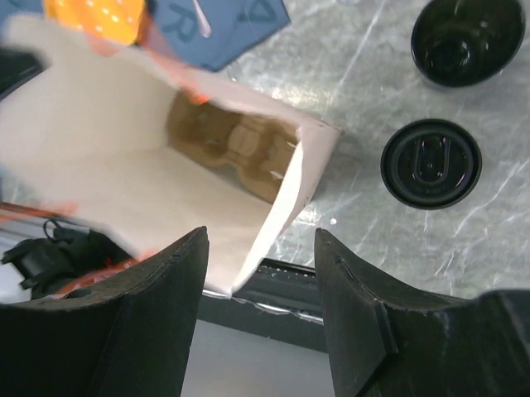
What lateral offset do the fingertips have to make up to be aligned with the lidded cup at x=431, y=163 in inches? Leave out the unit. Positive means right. 6.1
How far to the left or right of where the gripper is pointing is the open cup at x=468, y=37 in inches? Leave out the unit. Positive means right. 8.3
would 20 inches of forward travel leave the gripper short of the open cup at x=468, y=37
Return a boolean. False
